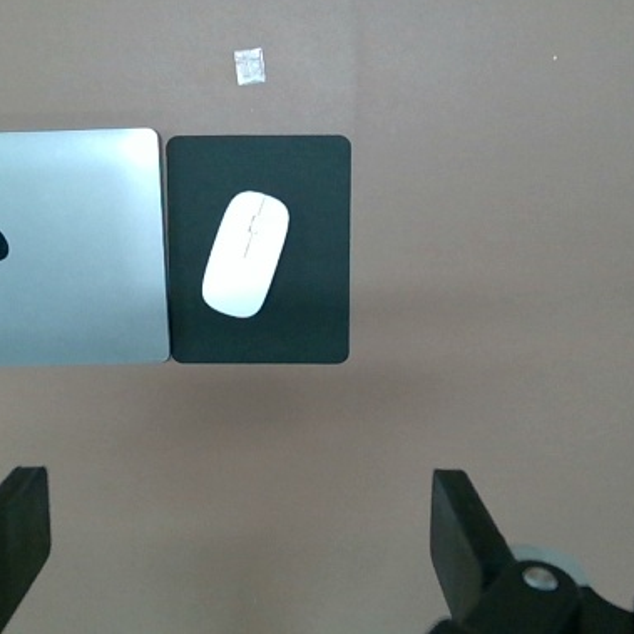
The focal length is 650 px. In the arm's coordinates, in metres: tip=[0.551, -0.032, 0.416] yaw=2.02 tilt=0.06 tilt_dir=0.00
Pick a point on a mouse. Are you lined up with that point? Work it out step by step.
Mouse: at (250, 240)
Going straight down, the gripper lands at: (284, 242)
Gap right in the image ≈ -0.030 m
Gap up in the image ≈ 0.003 m
Image right, in the arm's axes = (cos(yaw), sin(yaw)) = (cos(2.02), sin(2.02)) = (-0.434, 0.901)
Image up, in the arm's axes = (-sin(yaw), cos(yaw)) = (-0.901, -0.434)
Move = gap right · image right + gap up · image up = -0.030 · (-0.434, 0.901) + 0.003 · (-0.901, -0.434) = (0.010, -0.028) m
Goal = tip + move = (0.551, -0.032) + (0.010, -0.028) = (0.561, -0.060) m
Length of the move = √(0.010² + (-0.028)²) = 0.030 m
Lined up (within 0.02 m)? 0.030 ≥ 0.02, so no
